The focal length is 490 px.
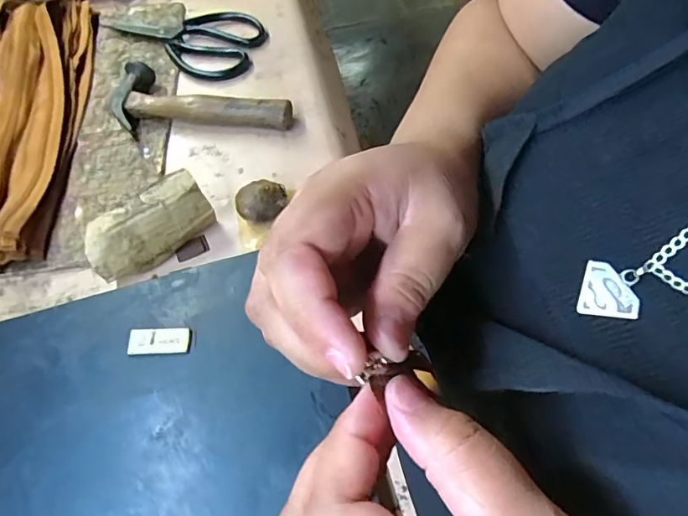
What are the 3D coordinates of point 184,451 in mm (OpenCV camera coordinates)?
(-115, 142, 357)

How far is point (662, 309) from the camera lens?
0.529 feet

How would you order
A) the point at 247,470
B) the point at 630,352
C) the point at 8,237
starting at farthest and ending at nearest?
the point at 8,237 → the point at 247,470 → the point at 630,352

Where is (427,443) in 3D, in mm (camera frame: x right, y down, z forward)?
(25, 55, 142)

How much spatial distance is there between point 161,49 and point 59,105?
136mm

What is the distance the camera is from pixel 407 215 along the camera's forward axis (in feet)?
0.614

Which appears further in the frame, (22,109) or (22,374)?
(22,109)

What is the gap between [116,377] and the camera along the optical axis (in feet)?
1.281

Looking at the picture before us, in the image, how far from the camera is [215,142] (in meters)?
0.538

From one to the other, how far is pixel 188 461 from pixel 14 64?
0.483 m

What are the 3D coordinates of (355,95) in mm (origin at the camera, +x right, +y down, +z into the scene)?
(43, -546, 1667)

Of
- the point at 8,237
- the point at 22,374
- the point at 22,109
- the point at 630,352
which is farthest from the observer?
the point at 22,109

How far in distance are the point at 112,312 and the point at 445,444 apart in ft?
1.164

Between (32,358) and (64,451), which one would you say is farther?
(32,358)

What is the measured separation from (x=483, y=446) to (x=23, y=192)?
1.649 ft

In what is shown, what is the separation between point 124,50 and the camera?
0.622 meters

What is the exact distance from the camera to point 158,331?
404 millimetres

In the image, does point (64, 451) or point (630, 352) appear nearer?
point (630, 352)

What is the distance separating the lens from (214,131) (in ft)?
1.792

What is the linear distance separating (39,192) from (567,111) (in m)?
0.483

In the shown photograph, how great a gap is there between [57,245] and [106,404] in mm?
184

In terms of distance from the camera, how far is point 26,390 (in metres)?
0.391

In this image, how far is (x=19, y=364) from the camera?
1.325 feet
